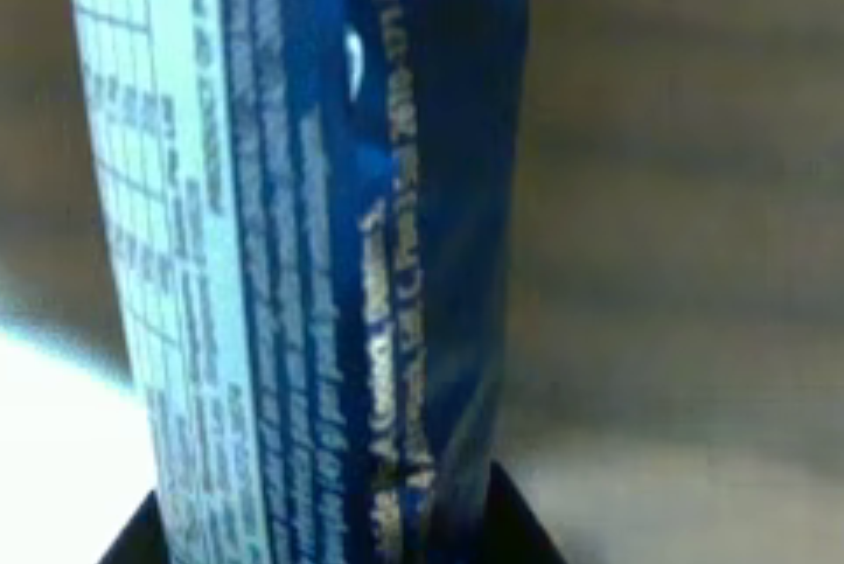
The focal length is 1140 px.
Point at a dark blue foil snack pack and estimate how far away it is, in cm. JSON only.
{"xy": [316, 12], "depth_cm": 5.3}
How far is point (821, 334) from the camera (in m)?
0.100
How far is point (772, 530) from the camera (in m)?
0.108
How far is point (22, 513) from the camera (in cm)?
10.5
